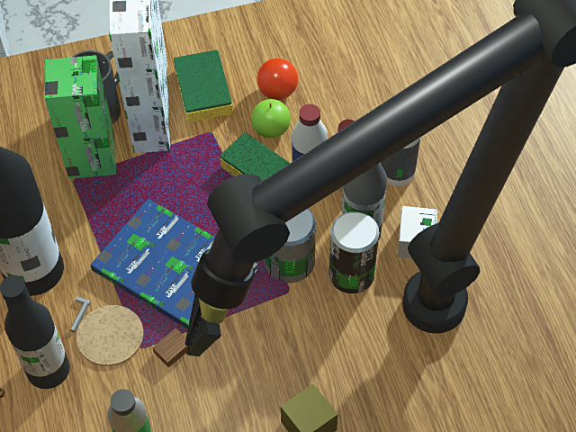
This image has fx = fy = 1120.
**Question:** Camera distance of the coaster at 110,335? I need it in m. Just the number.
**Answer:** 1.57

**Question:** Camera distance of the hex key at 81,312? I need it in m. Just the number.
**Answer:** 1.58

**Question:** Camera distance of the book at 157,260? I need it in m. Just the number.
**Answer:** 1.62

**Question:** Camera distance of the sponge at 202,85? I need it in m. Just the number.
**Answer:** 1.78

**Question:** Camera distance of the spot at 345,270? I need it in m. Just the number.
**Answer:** 1.55

